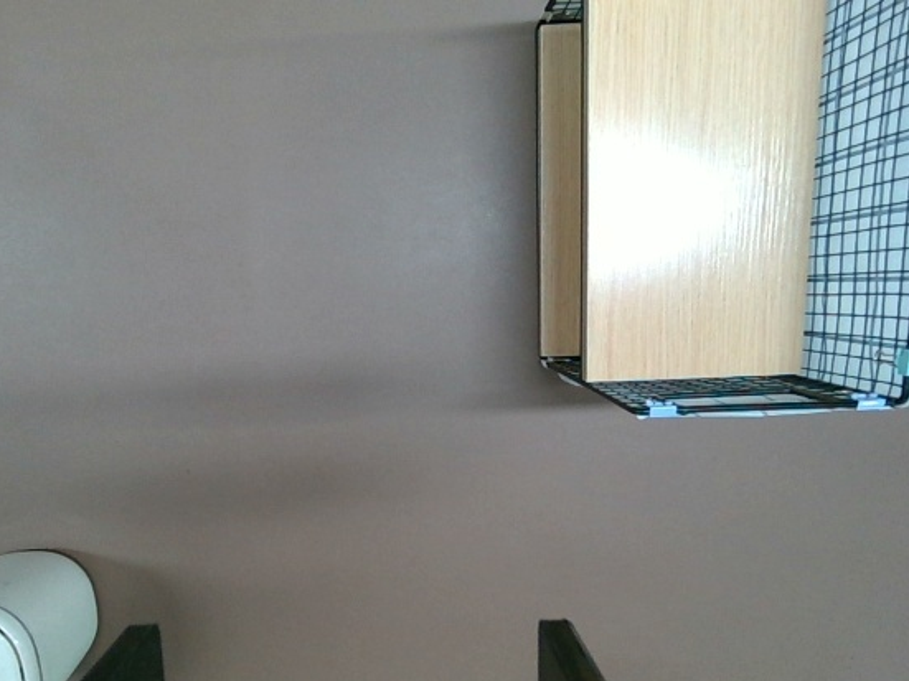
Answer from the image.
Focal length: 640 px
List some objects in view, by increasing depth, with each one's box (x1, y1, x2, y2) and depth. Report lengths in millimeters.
1. light wooden board: [584, 0, 827, 381]; 438 mm
2. light wooden board: [538, 25, 582, 356]; 551 mm

